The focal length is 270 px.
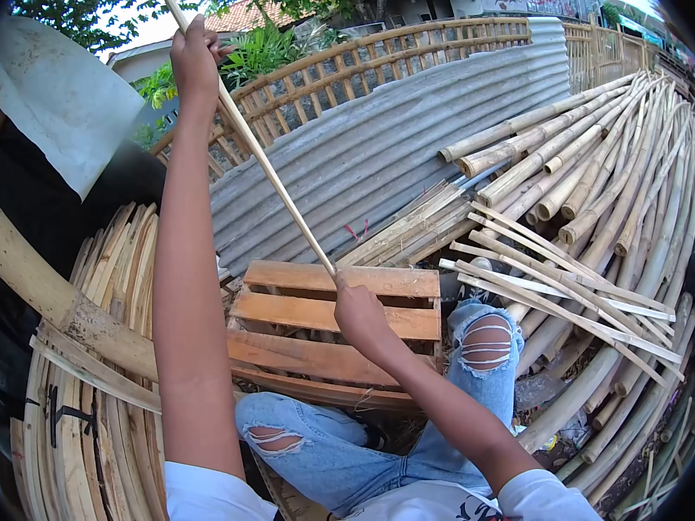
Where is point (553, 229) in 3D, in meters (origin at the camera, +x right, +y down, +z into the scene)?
(0.819, -0.116, 0.821)

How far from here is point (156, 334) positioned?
175 mm

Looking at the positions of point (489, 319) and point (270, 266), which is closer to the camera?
point (489, 319)

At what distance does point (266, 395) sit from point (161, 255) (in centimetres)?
41.8

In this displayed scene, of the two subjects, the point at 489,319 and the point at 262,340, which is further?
the point at 262,340

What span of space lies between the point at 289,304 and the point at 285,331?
38.5 cm

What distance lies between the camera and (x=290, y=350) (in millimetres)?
629

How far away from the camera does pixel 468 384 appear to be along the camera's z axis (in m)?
0.40

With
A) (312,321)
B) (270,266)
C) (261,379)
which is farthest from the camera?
(270,266)

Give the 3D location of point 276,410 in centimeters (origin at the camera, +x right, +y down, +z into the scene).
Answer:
(-14.2, 30.9, 47.3)

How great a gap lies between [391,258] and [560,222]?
0.71 metres

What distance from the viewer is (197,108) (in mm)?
196

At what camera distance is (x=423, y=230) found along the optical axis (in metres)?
0.96

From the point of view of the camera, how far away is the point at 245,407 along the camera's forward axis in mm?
450

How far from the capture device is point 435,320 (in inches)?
25.44

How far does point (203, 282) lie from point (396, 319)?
0.53 m

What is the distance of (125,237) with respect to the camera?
2.391ft

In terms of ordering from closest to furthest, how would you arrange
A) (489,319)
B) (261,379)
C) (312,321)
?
1. (489,319)
2. (261,379)
3. (312,321)

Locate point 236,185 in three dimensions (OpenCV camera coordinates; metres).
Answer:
(-0.425, -0.288, 0.932)

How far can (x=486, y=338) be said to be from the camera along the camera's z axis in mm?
396

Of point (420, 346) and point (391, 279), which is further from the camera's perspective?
point (420, 346)

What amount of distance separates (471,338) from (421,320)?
23.7 cm

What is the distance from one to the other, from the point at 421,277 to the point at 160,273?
651 mm
